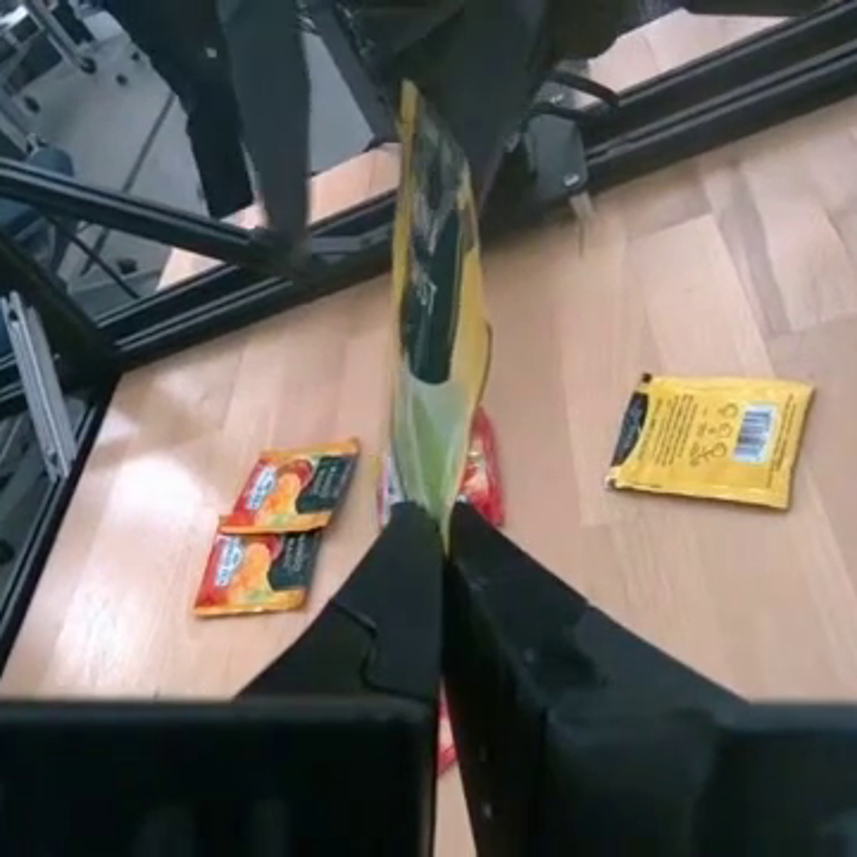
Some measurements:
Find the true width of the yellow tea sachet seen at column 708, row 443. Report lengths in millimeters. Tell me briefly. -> roughly 74 mm
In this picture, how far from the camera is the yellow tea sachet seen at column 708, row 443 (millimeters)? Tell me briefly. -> I'd say 335 mm.
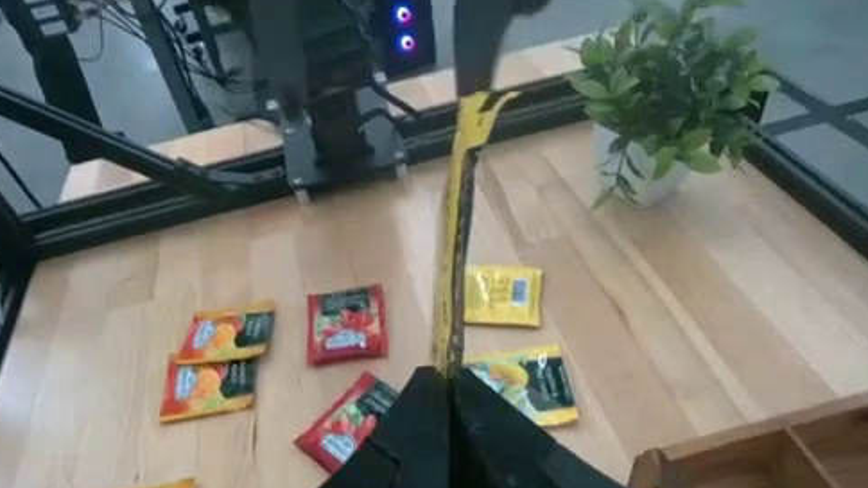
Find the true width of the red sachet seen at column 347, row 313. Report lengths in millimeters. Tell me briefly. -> roughly 64 mm
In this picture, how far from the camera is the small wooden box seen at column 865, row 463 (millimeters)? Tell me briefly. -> I'd say 330 mm.
